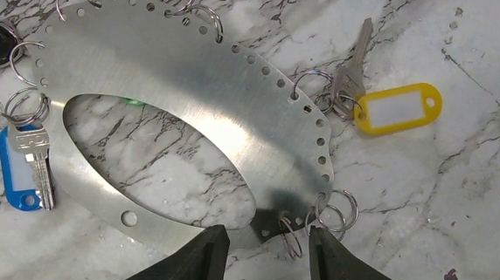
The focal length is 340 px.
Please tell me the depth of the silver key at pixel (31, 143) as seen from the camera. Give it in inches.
about 7.4in
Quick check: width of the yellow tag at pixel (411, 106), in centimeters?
about 2.3cm
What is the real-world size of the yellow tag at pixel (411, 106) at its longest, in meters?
about 0.048m
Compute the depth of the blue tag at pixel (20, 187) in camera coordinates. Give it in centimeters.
about 18.6cm
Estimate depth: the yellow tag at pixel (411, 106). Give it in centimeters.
about 18.1cm
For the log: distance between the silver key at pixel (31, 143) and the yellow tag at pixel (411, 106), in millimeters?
about 207mm
